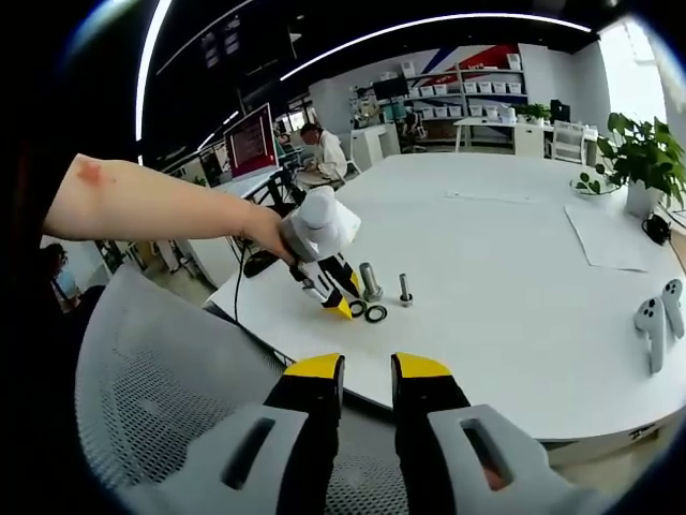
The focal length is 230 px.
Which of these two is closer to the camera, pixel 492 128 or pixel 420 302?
pixel 420 302

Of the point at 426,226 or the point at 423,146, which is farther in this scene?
the point at 423,146

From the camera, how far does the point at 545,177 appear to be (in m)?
0.604

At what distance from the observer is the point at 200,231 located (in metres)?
0.220

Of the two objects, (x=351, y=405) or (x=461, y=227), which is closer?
(x=351, y=405)

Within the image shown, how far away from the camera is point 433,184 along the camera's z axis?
0.734m

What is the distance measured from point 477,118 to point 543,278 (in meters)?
3.288

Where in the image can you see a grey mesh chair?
[161,386]

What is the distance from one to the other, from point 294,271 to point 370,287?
0.130 meters

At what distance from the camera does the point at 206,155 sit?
13.818ft

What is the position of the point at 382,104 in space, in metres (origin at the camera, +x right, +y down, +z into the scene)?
(0.420, -2.918, 3.657)

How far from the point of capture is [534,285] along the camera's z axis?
29.2cm

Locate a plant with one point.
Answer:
[643, 162]

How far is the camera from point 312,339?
1.102 feet

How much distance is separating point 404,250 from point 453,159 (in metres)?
0.753

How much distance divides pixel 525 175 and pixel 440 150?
12.598ft

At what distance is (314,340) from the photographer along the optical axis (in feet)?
1.094

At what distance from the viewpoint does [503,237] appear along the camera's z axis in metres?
0.412

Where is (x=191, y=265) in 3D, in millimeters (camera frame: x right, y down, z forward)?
(-2205, 123, 2360)
